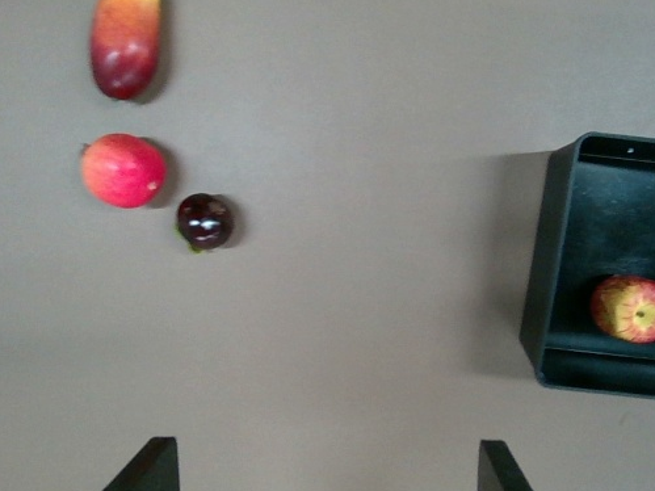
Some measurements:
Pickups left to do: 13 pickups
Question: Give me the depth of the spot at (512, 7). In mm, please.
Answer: 526 mm.

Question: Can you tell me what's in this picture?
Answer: Several fruits lie on a plain grey surface at the left, with a black tray holding another fruit at the right and two dark gripper fingers at the bottom edge.

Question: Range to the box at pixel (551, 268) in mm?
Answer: 471 mm.

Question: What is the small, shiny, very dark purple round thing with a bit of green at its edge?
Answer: It looks like a mangosteen

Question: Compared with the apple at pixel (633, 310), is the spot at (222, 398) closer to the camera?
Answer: No.

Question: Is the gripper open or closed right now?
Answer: It's open

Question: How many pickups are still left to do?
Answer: 13 pickups

